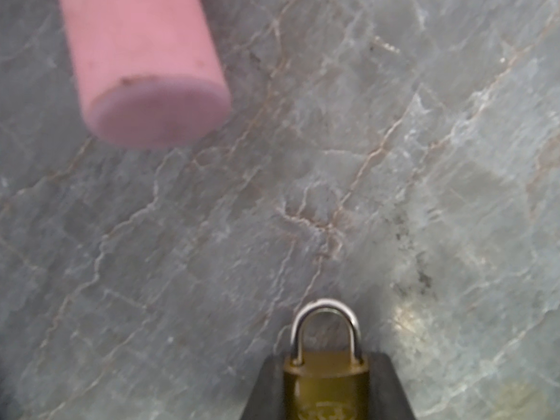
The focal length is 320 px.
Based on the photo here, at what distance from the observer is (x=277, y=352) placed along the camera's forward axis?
10.1cm

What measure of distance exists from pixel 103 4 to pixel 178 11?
0.038ft

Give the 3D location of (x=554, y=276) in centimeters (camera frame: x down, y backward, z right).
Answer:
(1.9, -9.0, 8.5)

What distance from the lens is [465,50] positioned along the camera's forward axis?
83 mm

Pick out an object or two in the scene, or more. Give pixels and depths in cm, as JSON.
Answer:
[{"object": "pink handle", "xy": [134, 25], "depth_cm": 5.5}, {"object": "brass padlock", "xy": [327, 400], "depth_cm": 8.7}]

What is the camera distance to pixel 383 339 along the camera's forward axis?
9.7 cm

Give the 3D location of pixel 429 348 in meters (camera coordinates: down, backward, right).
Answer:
(0.040, -0.097, 0.047)

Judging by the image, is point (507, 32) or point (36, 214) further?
point (36, 214)

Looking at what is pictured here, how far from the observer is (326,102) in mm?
89

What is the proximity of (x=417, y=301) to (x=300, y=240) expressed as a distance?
40 mm

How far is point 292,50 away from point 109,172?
0.061 m

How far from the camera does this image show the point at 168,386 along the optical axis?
0.347 ft

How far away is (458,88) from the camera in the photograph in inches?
3.33

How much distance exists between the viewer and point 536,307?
0.300 ft

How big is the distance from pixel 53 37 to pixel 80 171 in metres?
0.034

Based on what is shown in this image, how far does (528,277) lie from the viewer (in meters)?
0.090
